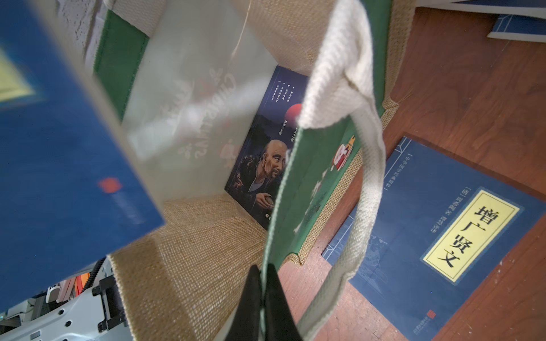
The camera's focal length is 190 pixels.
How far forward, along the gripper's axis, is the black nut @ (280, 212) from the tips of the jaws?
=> The camera can't see the black nut from here.
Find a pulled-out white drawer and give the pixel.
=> This photo doesn't show any pulled-out white drawer.
sideways move needed to align with the dark book @ (265, 153)?
=> 0.5 centimeters to the left.
